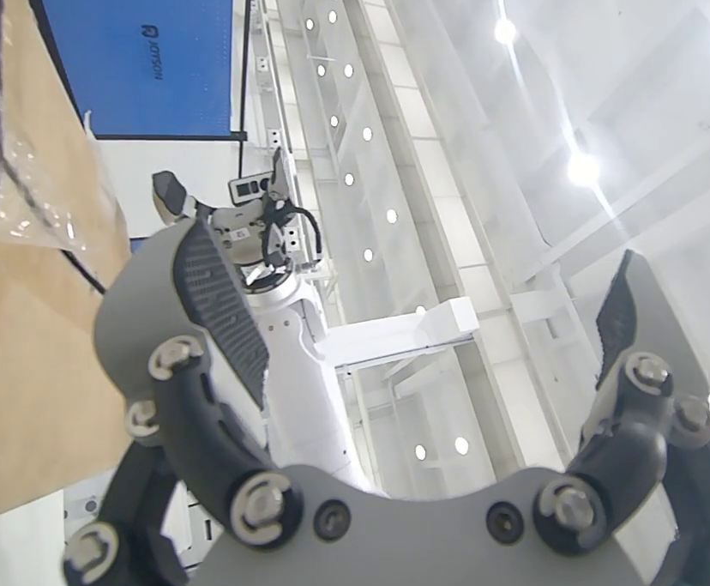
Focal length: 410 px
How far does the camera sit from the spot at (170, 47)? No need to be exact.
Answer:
8 ft
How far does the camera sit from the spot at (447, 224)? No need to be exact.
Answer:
18 ft
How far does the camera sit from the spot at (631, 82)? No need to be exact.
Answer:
12 ft
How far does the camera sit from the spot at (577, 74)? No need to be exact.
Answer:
13 ft
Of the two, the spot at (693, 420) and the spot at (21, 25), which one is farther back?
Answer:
the spot at (21, 25)
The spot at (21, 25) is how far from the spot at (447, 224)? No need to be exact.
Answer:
19 ft
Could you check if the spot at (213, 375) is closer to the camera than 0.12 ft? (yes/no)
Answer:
no
